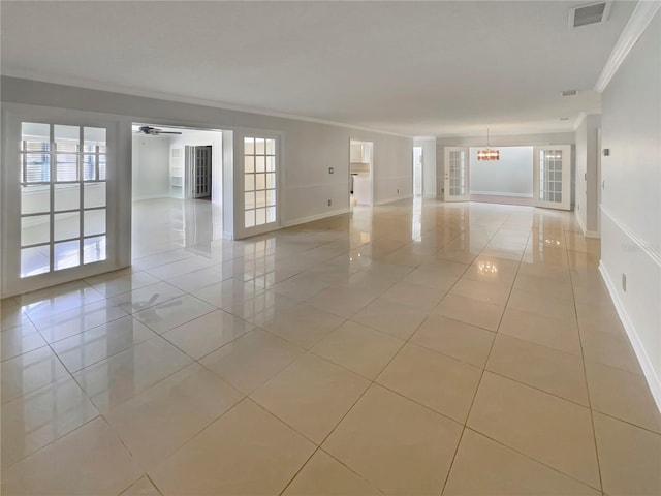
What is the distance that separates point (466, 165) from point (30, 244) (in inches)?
434

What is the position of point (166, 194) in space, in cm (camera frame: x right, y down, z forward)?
(-604, -196, 1282)

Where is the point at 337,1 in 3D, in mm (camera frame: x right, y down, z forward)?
(42, -1559, 2199)

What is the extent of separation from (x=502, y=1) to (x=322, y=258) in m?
3.40

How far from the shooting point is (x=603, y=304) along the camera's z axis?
127 inches

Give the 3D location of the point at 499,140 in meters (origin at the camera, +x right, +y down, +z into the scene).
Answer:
(5.31, -3.40, 10.94)

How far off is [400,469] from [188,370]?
1433 millimetres

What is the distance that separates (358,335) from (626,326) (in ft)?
6.86

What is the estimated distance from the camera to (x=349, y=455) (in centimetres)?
157

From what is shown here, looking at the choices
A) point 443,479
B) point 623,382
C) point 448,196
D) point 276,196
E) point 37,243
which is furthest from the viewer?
point 448,196

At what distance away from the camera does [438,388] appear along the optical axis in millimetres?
2045

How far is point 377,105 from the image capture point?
19.1ft

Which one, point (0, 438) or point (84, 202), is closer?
point (0, 438)

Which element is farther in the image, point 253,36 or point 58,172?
point 58,172

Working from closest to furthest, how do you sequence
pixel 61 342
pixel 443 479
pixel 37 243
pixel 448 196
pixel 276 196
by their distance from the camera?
pixel 443 479 < pixel 61 342 < pixel 37 243 < pixel 276 196 < pixel 448 196

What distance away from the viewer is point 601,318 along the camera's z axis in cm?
294

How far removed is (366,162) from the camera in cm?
1056

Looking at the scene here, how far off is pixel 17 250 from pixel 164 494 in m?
3.62

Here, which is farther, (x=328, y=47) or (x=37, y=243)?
(x=37, y=243)

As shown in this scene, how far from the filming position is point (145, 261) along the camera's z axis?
15.8 feet

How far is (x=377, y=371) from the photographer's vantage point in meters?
2.22

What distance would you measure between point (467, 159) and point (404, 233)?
20.0 ft

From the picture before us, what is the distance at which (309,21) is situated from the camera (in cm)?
248
